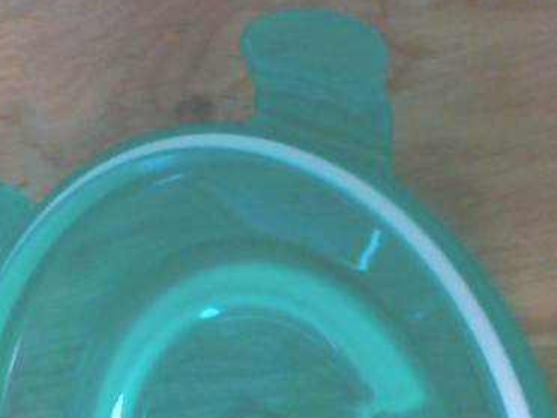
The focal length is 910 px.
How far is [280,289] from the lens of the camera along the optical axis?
7.98 inches

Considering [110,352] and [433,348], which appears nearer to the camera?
[433,348]

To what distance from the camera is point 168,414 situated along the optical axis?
22.1 centimetres

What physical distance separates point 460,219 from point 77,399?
109 millimetres

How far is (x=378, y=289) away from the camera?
19.0 centimetres

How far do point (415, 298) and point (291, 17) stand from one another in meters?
0.075

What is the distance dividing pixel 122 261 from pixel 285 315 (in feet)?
0.156

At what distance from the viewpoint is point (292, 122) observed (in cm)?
21.3

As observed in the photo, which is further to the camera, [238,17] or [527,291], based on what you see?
[238,17]

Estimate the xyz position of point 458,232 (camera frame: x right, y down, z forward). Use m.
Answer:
(0.037, 0.005, 0.194)

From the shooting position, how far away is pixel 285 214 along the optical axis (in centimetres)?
20.0

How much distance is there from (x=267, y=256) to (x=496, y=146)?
5.4 cm

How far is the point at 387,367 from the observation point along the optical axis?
7.47 inches

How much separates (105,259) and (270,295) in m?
0.048

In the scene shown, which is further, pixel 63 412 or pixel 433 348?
pixel 63 412

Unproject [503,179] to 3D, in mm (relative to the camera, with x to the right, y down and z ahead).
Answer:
(45, -6, 189)

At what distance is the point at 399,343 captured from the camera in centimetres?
18.8

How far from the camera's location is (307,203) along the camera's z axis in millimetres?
195

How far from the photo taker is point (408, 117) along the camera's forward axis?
0.201 meters

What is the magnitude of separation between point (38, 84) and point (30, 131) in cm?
1.4

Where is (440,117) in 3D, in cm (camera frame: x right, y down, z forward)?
(3.4, -1.9, 19.7)
